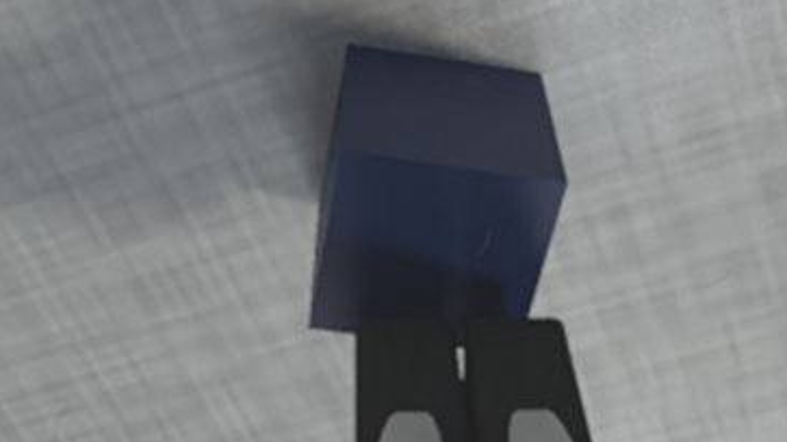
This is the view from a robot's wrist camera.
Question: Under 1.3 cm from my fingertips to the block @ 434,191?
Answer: no

